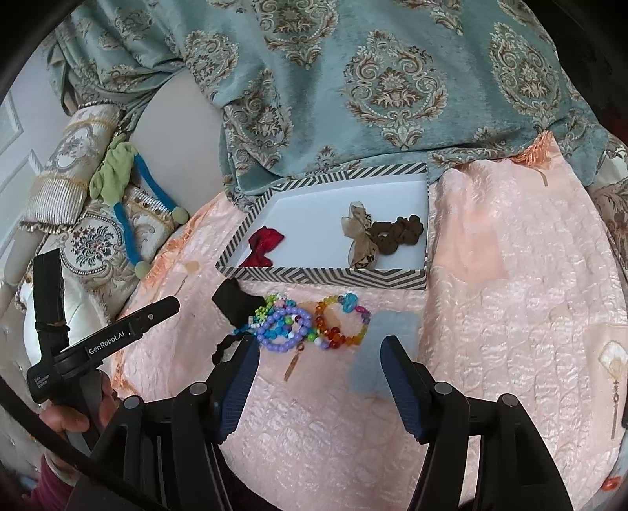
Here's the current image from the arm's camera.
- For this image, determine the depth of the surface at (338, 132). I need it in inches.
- Approximately 17.0 in
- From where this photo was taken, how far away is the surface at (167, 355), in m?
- Approximately 0.349 m
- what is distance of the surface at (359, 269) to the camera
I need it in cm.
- Approximately 25.8 cm
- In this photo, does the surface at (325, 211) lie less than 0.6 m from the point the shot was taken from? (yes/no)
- Yes
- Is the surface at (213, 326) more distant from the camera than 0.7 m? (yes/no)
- No
